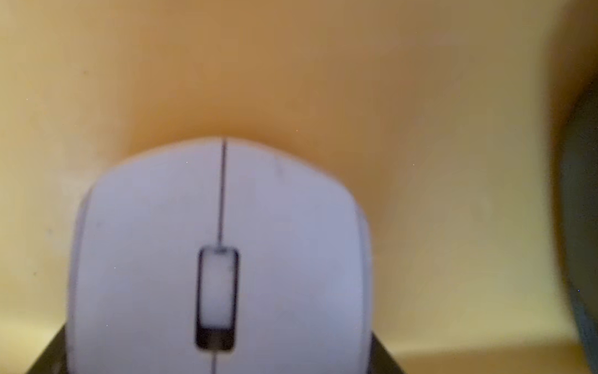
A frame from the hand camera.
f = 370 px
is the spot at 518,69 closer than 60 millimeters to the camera no
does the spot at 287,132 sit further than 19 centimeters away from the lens no
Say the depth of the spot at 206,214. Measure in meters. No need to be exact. Roughly 0.07 meters.
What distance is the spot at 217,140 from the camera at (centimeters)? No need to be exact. Close to 7 centimeters.
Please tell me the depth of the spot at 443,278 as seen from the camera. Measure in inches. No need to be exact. 4 inches.
